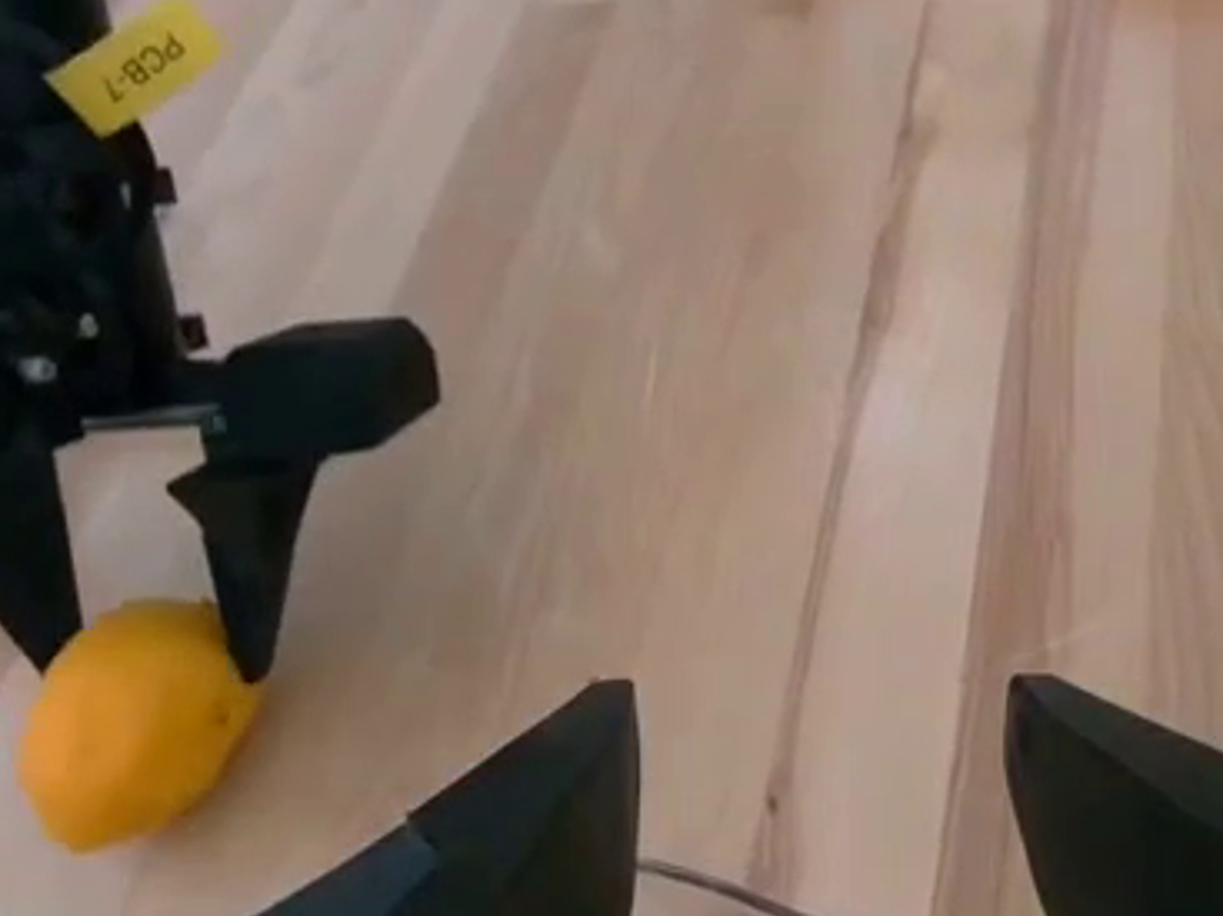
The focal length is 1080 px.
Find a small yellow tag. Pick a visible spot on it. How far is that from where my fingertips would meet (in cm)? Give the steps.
Where the fingertips would meet: pixel (815, 735), depth ≈ 11.0 cm
Small yellow tag: pixel (131, 61), depth ≈ 26.0 cm
Forward = object depth - fingertip depth = 26.0 - 11.0 = 15.0 cm
Right of the fingertips ≈ -15.2 cm
Down from the fingertips ≈ -13.7 cm
Straight-line distance = √(forward² + right² + down²) = √(15.0² + (-15.2)² + (-13.7)²) = 25.4 cm
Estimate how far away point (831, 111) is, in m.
0.415
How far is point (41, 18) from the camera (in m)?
0.250
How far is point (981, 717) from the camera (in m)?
0.287
